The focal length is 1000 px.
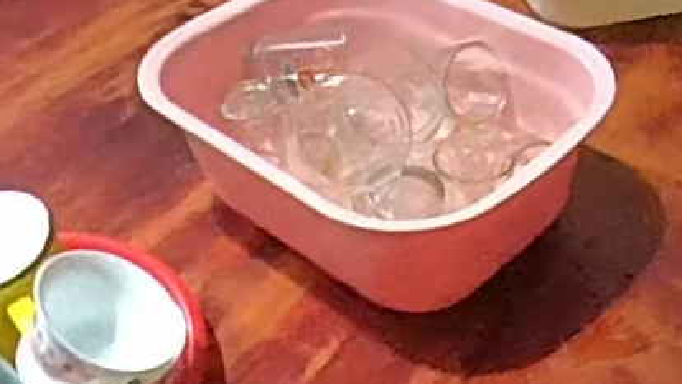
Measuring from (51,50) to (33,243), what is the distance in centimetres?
36.0

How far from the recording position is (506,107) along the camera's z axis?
2.387 feet

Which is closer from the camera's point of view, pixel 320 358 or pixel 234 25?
pixel 320 358

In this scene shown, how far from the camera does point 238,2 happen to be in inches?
28.88

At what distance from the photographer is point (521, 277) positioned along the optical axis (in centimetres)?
64.6

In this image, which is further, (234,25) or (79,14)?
(79,14)

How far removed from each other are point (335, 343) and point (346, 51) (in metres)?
0.218

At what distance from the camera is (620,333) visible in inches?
23.82

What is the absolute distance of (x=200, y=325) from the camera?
627 millimetres

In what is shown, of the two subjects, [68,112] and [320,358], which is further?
[68,112]

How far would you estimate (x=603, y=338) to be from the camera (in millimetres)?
606

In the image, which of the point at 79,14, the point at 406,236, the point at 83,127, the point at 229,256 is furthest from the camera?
the point at 79,14

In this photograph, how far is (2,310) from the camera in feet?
1.964

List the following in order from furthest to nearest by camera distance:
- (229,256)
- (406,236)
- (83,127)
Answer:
(83,127), (229,256), (406,236)

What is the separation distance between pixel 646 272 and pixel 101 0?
24.05 inches

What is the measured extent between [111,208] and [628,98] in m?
0.416

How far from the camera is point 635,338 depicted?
60.1 centimetres

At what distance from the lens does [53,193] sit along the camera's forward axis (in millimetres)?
807

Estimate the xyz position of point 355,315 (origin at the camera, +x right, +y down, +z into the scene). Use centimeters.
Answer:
(1.0, 7.9, 64.5)

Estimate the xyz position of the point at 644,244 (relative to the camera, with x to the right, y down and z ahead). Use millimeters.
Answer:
(204, 36, 654)

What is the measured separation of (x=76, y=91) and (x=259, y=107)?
259mm

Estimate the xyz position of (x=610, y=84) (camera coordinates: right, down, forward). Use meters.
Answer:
(0.172, -0.068, 0.622)

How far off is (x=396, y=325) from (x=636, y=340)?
15.0cm
